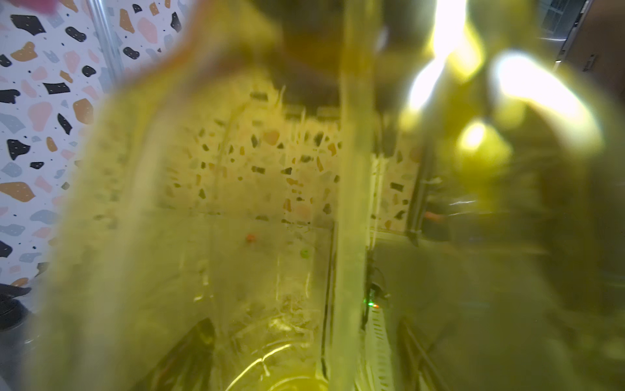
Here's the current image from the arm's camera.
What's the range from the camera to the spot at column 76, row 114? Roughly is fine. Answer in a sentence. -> The spot at column 76, row 114 sits about 61 centimetres away.
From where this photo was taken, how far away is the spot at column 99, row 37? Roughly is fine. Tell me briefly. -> Estimated at 63 centimetres.
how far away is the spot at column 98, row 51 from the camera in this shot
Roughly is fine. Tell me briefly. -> Close to 64 centimetres.
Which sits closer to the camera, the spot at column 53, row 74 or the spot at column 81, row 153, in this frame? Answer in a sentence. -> The spot at column 53, row 74 is nearer the lens.
